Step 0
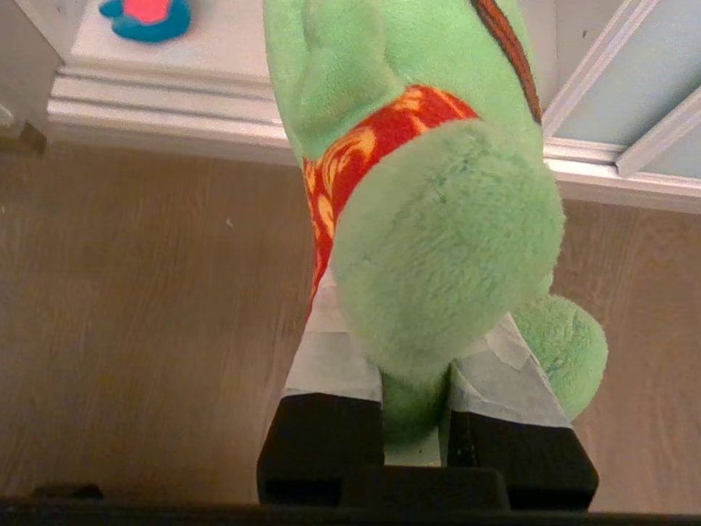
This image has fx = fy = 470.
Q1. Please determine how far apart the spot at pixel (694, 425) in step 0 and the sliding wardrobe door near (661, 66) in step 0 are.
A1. 52.3 centimeters

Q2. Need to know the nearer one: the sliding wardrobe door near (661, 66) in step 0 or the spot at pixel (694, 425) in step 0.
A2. the sliding wardrobe door near (661, 66) in step 0

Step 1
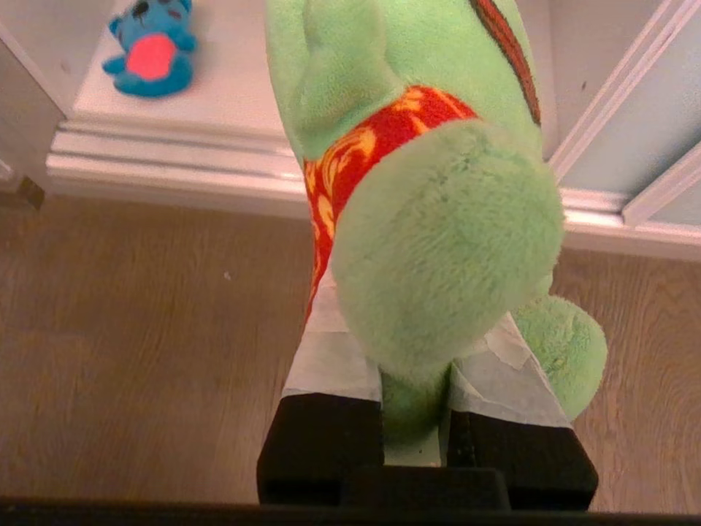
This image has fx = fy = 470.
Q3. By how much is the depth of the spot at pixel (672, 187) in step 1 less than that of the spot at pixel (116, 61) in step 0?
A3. 13.2 centimeters

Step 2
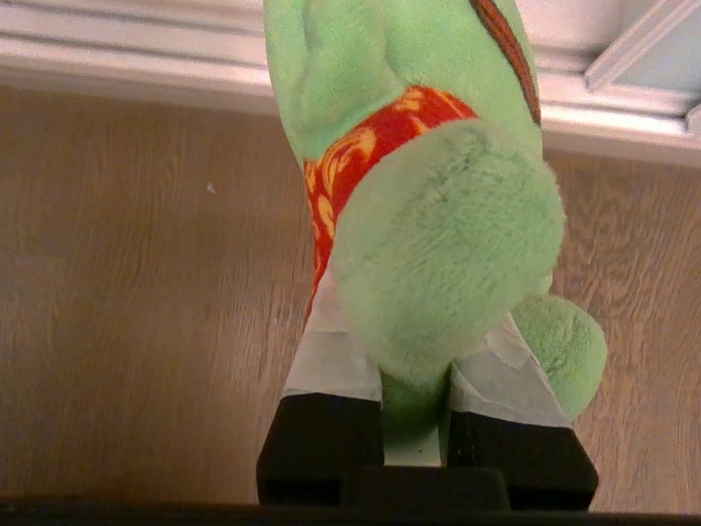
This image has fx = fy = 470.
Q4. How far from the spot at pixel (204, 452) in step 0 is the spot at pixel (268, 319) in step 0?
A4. 20.6 centimeters

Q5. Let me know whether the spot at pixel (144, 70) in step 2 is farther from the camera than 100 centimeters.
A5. no

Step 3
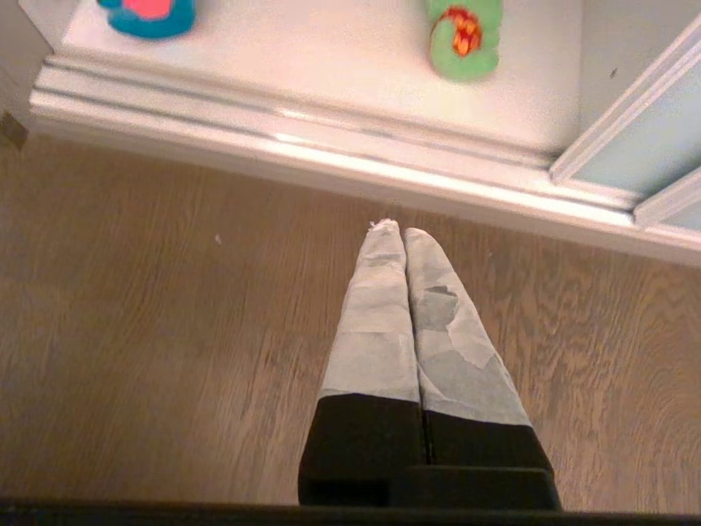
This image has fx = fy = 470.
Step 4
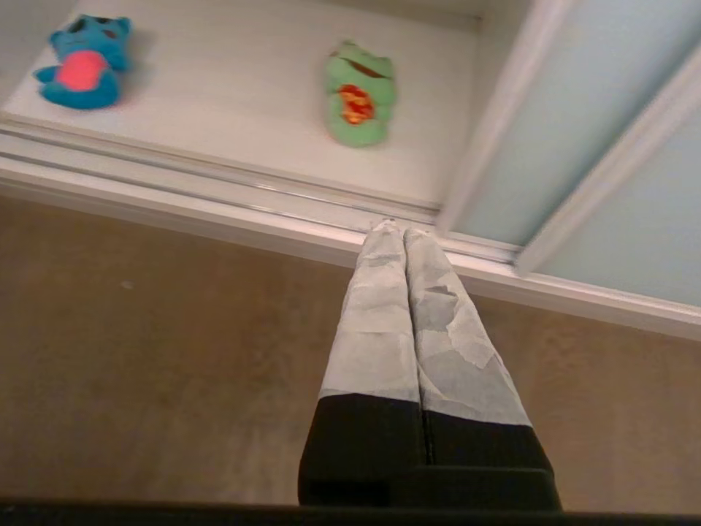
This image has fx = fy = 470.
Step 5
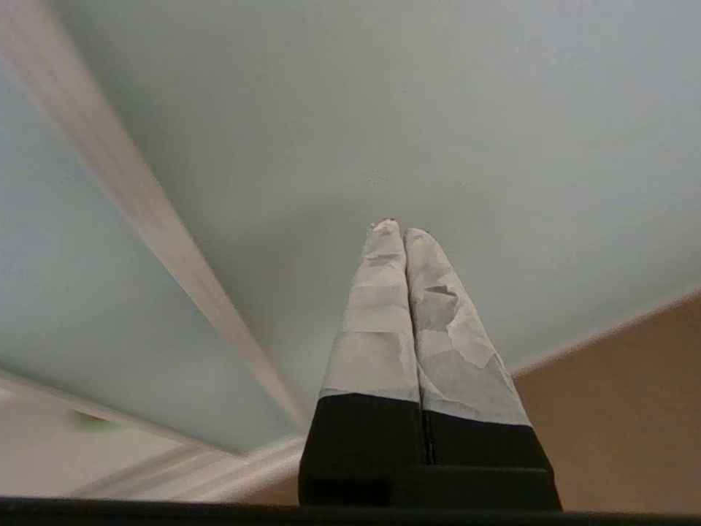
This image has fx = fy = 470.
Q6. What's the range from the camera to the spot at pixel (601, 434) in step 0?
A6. 68.7 centimeters

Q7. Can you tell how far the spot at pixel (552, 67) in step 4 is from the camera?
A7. 44.8 centimeters

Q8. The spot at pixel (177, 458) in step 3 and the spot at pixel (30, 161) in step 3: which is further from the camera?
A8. the spot at pixel (30, 161) in step 3

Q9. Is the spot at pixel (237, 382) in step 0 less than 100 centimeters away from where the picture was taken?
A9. yes

